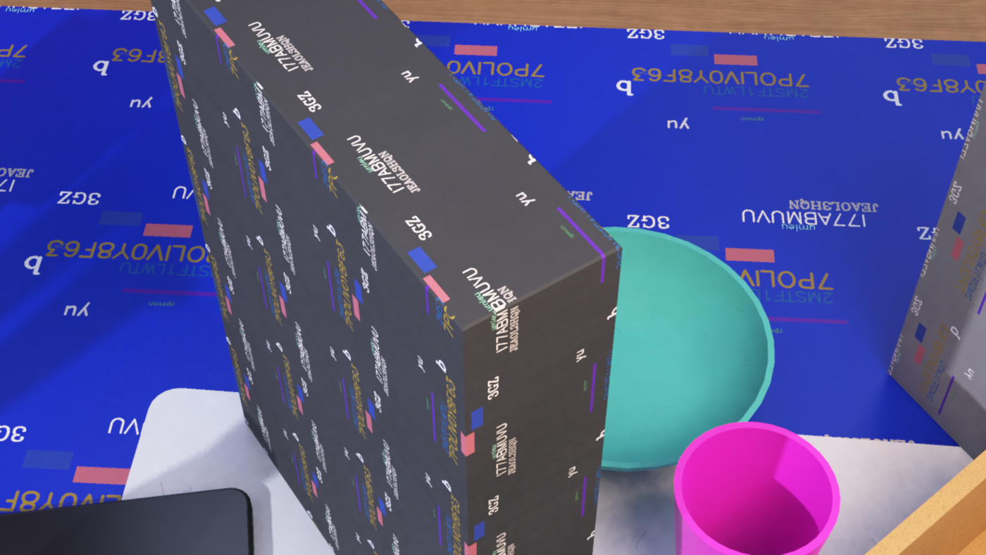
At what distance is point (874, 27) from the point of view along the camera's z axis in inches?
81.95

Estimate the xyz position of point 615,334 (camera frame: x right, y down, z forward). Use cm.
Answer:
(6.2, 2.9, 74.7)

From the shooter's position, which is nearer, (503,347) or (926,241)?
(503,347)

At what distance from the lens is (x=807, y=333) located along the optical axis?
752mm

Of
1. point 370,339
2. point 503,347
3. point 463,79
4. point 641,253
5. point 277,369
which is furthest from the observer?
point 463,79

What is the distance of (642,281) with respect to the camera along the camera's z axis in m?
0.753

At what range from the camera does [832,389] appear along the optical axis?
0.730m

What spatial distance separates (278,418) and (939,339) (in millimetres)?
305

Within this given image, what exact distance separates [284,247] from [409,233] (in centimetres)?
10.8

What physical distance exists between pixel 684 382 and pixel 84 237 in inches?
12.99

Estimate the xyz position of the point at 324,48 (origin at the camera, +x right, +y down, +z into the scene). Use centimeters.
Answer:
(-5.3, -7.2, 46.5)

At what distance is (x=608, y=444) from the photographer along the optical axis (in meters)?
0.703

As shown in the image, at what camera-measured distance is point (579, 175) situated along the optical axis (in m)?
0.826

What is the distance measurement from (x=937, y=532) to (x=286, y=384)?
0.275 m

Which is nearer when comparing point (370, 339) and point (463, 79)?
point (370, 339)

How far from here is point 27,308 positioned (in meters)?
0.764

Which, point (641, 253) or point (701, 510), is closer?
point (701, 510)

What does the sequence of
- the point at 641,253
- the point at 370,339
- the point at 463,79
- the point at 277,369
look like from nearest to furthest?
the point at 370,339
the point at 277,369
the point at 641,253
the point at 463,79

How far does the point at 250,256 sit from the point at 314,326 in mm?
52

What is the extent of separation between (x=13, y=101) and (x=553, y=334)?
1.799ft

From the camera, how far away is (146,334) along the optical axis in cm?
75.3

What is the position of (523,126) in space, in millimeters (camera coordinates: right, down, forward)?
(18, -87, 851)

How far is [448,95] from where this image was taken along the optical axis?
45.1cm
